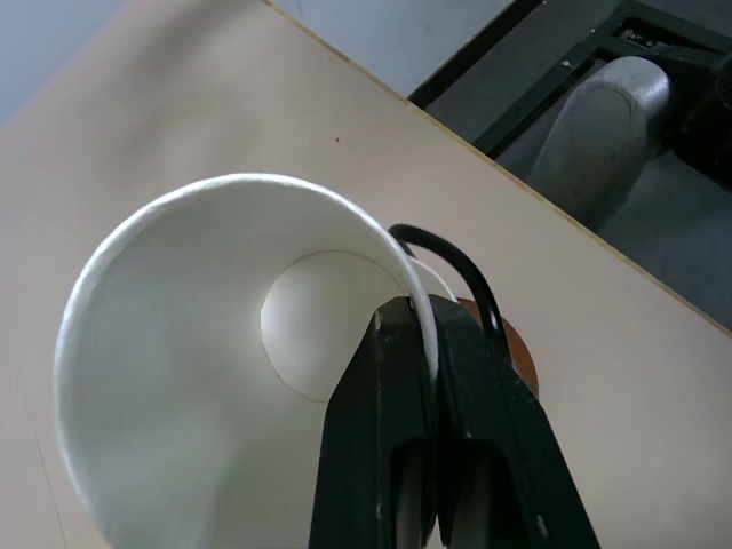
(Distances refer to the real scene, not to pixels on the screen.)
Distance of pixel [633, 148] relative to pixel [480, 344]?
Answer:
Just about 38.3 centimetres.
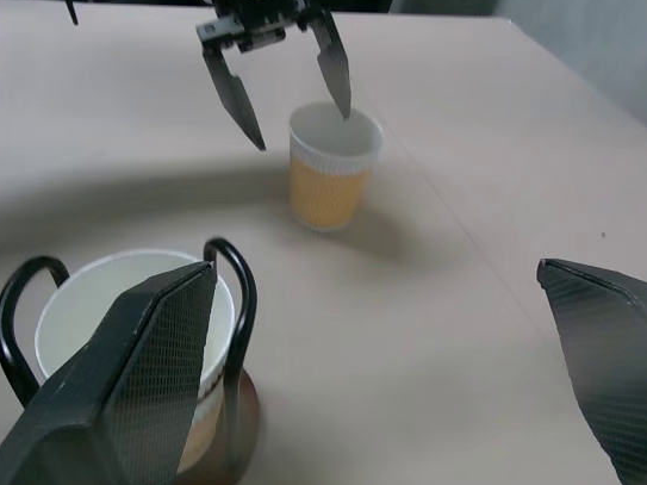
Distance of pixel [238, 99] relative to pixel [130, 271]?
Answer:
Just about 16.6 centimetres.
